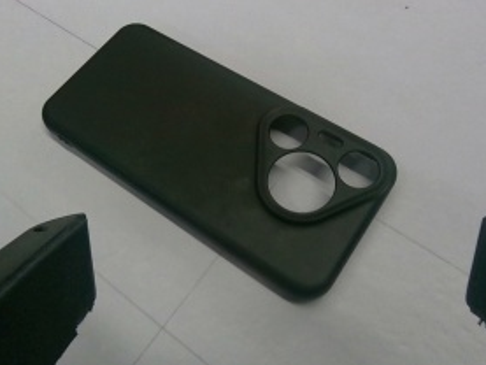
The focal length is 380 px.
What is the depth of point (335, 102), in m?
0.19
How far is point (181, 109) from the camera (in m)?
0.18
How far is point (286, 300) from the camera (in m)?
0.16
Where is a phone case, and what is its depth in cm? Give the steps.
Position in the image: (207, 193)
Endpoints: (173, 215), (262, 87)
Span in pixels = sqrt((262 - 173)^2 + (215 - 87)^2) = 156 px
Physical span: about 7.6 cm
Distance from the camera = focal length * physical span / span in pixels = 380 * 7.6 / 156 = 18.5 cm
